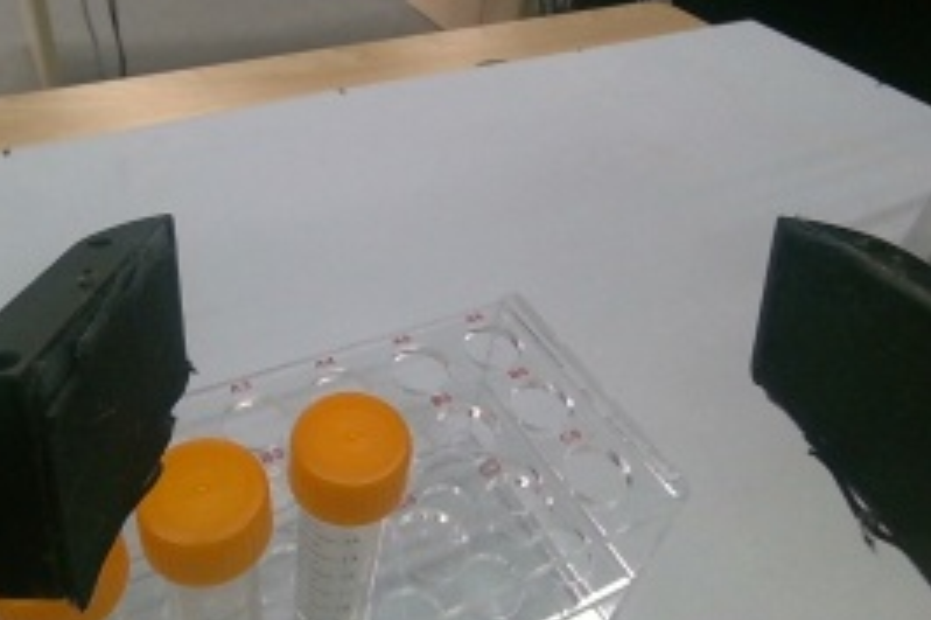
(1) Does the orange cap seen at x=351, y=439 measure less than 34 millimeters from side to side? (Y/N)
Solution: Y
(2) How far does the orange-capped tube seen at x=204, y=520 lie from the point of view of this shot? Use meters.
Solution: Its depth is about 0.117 meters.
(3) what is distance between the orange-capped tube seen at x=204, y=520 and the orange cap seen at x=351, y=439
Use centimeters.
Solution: ~2.7 centimeters
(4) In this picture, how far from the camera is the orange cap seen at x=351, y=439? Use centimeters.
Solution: The camera is 12.9 centimeters from the orange cap seen at x=351, y=439.
